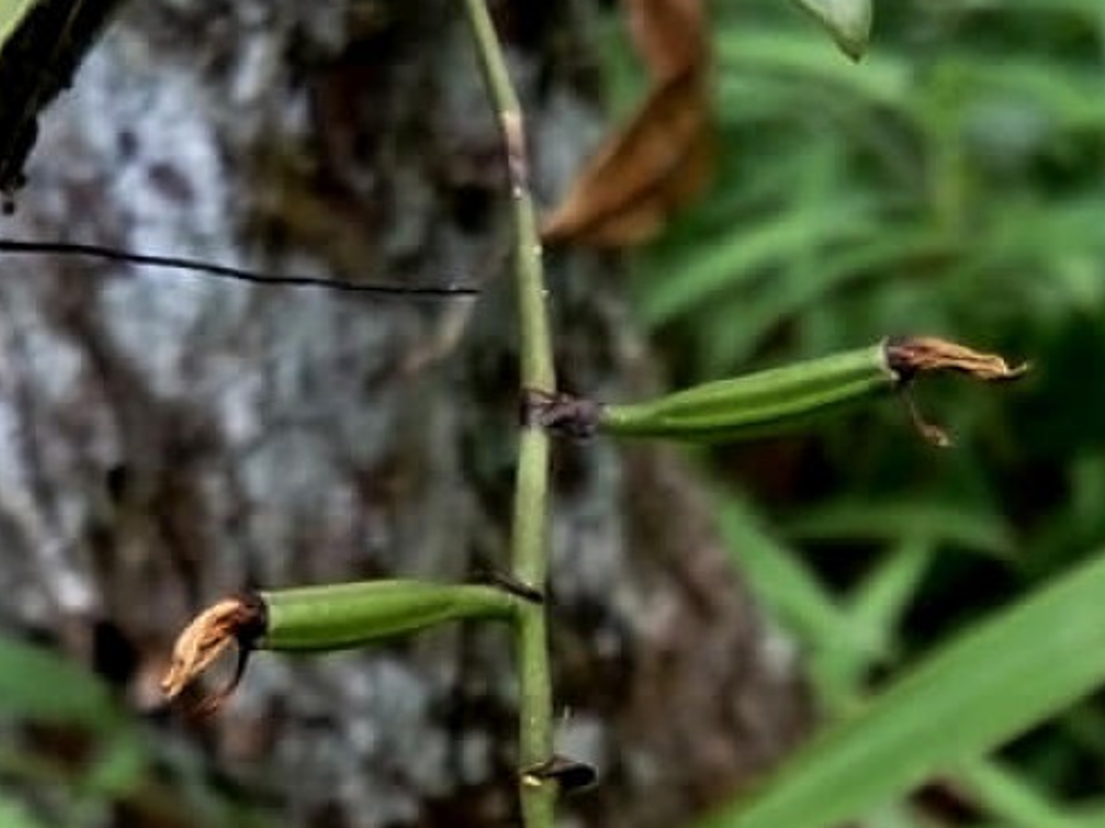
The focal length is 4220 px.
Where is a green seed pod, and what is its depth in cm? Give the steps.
Position in the image: (757, 399)
Edge pixels: (602, 430), (894, 372)
Size in the image = sqrt((894 - 602)**2 + (430 - 372)**2) = 298 px
True size ~ 2.2 cm
Depth = focal length * true size / size in the image = 4220 * 2.2 / 298 = 31.2 cm
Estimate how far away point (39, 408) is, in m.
0.516
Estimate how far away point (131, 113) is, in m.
0.470
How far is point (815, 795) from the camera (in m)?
0.502
